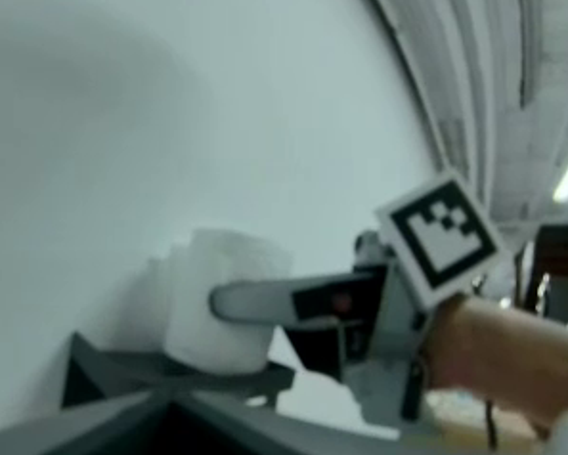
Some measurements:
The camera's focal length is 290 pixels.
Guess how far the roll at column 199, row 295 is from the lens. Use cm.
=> 19.2 cm.
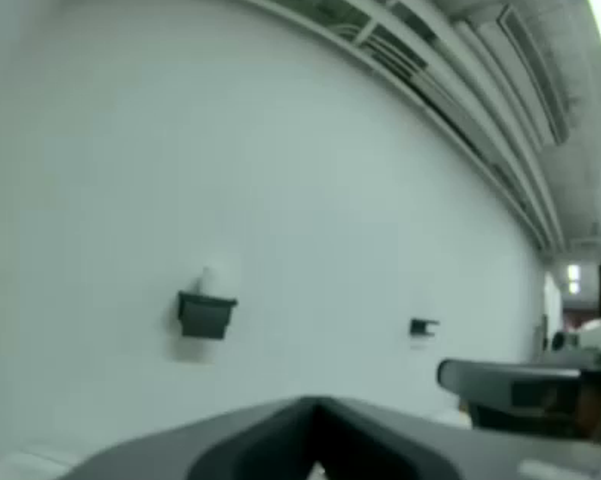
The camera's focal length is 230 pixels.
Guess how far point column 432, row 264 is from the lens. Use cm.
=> 122.4 cm.
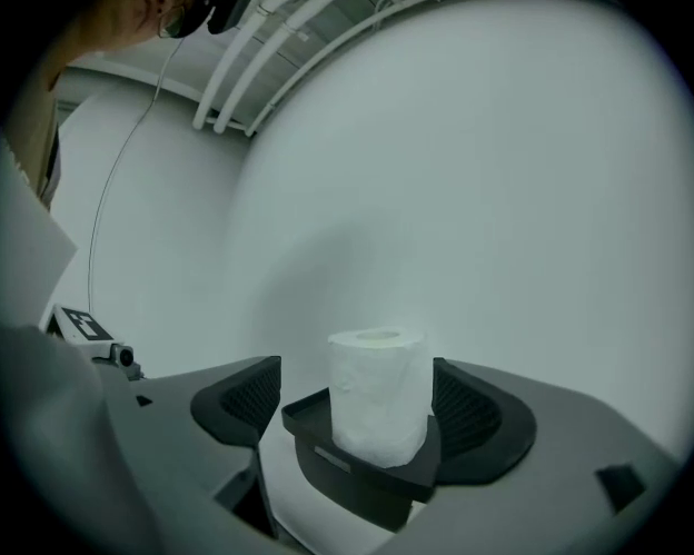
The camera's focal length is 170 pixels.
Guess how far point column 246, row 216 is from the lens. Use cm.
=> 63.7 cm.
